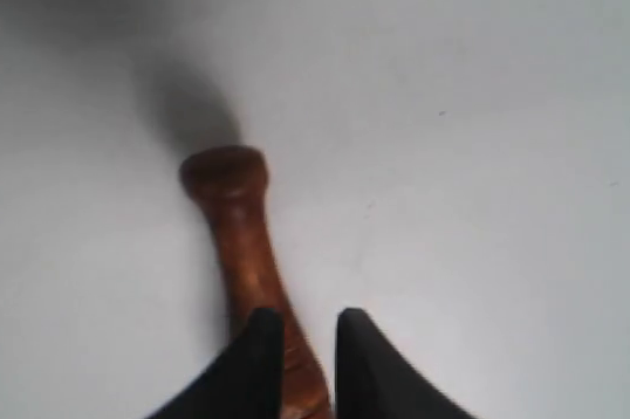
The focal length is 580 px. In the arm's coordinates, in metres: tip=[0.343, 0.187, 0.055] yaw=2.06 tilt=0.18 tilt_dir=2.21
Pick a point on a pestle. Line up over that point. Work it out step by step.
Pestle: at (235, 225)
Going straight down, the gripper lands at: (276, 283)
Offset right in the picture ≈ -0.011 m
Offset up in the picture ≈ 0.018 m
Picture right, in the arm's axes = (cos(yaw), sin(yaw)) = (cos(2.06), sin(2.06)) = (-0.470, 0.883)
Picture up, in the arm's axes = (-sin(yaw), cos(yaw)) = (-0.883, -0.470)
Move = offset right * picture right + offset up * picture up = -0.011 * (-0.470, 0.883) + 0.018 * (-0.883, -0.470) = (-0.011, -0.018) m
Goal = tip + move = (0.343, 0.187) + (-0.011, -0.018) = (0.332, 0.169) m
Length of the move = sqrt((-0.011)^2 + (-0.018)^2) = 0.021 m
Already lined up (within 0.02 m)? 0.021 >= 0.02, so no
